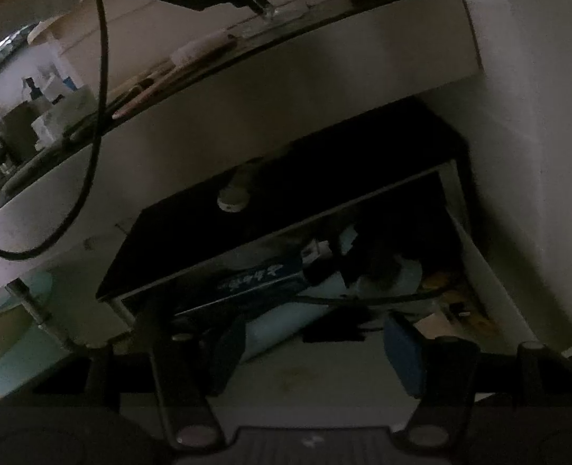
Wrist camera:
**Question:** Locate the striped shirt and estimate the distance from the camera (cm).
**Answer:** I can't find the striped shirt in this picture.

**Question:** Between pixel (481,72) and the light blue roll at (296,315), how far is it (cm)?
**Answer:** 29.5cm

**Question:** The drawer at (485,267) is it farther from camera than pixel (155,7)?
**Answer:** No

